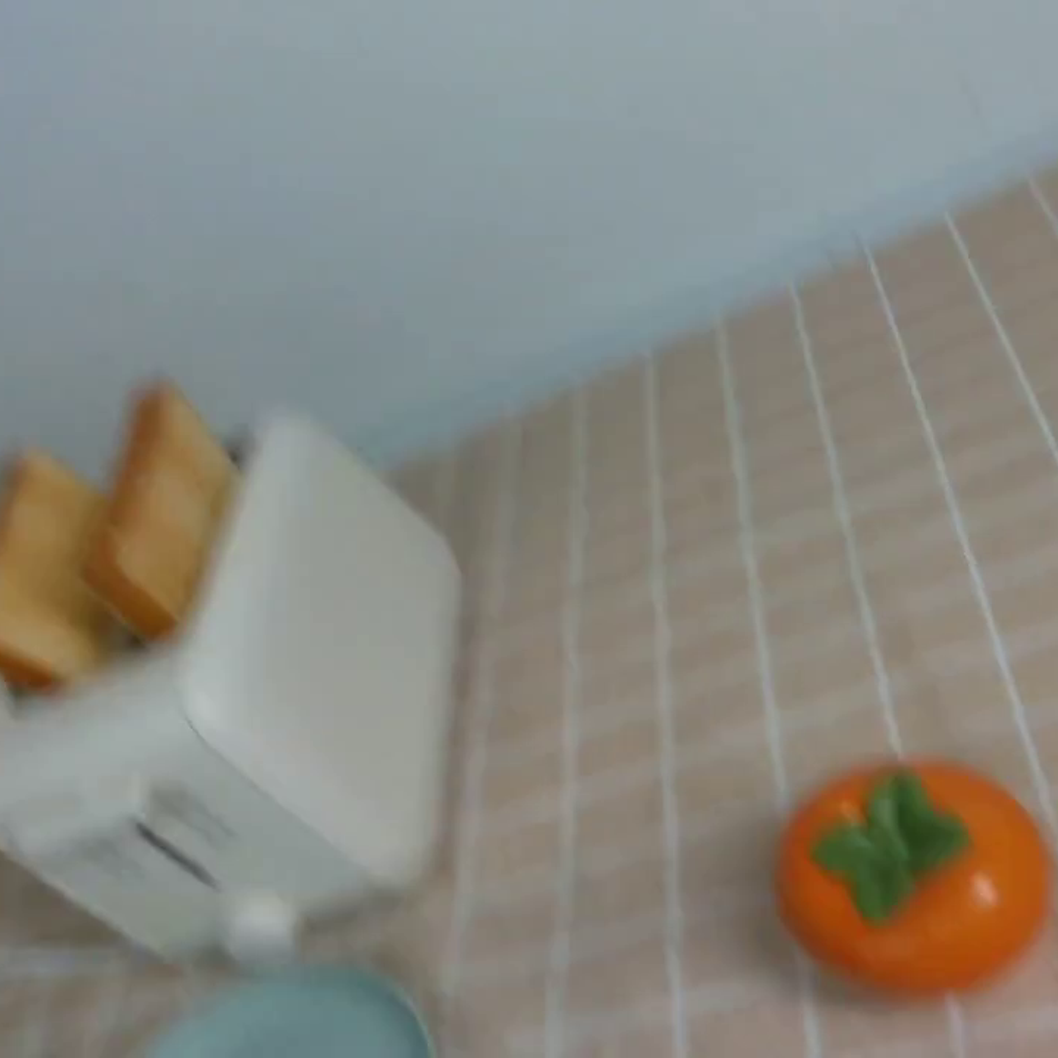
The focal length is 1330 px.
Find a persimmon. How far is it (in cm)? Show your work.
Location: (913, 883)
Opposite edges: (776, 883), (1047, 871)
Apparent size = sqrt((1047 - 776)^2 + (883 - 871)^2) = 271 px
True size ≈ 8.4 cm
Distance from the camera = focal length * true size / apparent size = 1330 * 8.4 / 271 = 41.2 cm
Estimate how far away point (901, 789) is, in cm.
42.6
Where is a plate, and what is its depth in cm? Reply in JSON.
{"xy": [318, 1011], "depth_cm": 53.4}
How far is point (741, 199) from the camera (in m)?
0.785
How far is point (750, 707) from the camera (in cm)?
56.6
